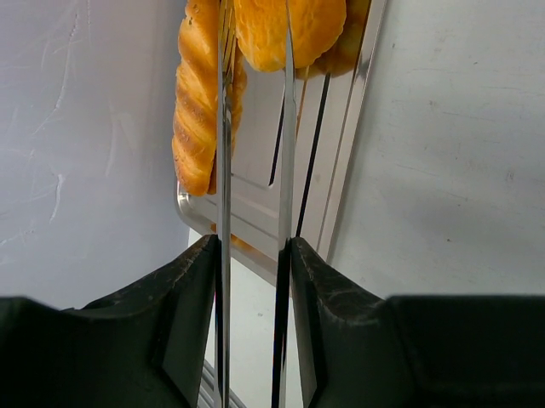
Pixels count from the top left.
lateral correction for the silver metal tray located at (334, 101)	right
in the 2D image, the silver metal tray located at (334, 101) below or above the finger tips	above
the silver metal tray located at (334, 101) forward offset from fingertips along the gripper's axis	15.3 cm
